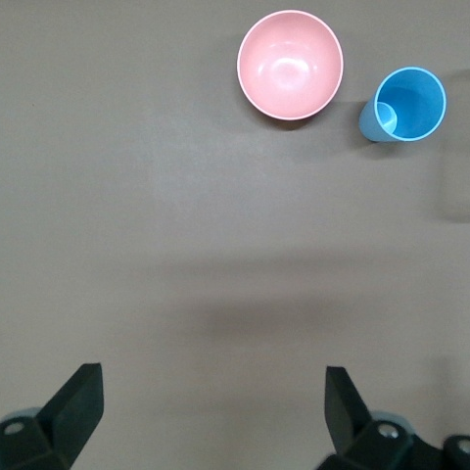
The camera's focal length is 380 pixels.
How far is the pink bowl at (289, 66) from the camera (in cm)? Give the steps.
True size ≈ 13.6 cm
Opposite edges: (237, 65), (343, 65)
Size in the image = 343 - 237 = 106 px
Distance from the camera = focal length * true size / size in the image = 380 * 13.6 / 106 = 48.8 cm
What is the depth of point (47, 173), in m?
0.547
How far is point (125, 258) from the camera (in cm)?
56.0
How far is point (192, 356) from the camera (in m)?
0.575
